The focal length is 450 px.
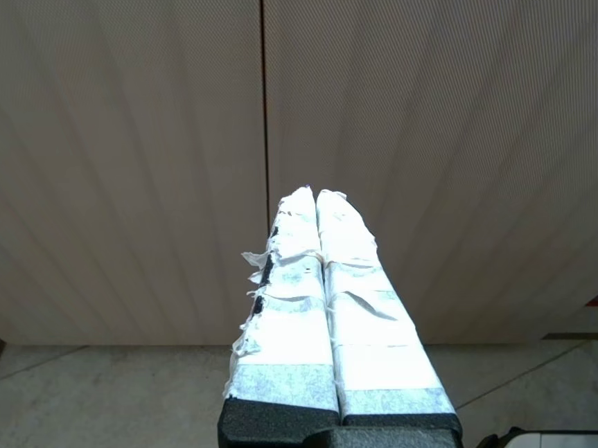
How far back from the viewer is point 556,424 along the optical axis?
2.368ft

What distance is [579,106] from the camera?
0.330 meters

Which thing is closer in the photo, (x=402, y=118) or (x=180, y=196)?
(x=402, y=118)

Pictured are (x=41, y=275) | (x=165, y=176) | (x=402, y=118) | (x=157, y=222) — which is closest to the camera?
(x=402, y=118)

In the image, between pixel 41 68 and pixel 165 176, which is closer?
pixel 41 68

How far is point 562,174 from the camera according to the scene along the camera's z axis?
39.2cm

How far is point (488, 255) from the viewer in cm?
50.5

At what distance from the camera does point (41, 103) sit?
0.309 metres

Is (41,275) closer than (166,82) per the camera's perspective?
No

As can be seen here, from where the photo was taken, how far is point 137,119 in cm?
32.2

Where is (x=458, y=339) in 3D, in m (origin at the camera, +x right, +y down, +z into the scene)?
(0.253, 0.185, 0.724)

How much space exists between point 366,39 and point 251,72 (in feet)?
0.245

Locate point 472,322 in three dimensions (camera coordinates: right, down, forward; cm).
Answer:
(25.2, 14.4, 66.4)

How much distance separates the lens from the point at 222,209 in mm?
415

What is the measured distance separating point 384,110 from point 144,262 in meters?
0.308

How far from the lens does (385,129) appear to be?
1.113 feet

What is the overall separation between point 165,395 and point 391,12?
26.14 inches

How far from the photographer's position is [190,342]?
70.2 cm

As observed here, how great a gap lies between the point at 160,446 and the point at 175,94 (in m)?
0.581

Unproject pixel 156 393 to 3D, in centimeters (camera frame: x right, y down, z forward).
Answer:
(-23.2, 27.8, 71.8)

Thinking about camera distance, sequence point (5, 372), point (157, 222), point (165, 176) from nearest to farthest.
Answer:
point (165, 176) → point (157, 222) → point (5, 372)

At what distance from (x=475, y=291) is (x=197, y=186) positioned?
384mm

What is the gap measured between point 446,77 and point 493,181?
0.131 meters
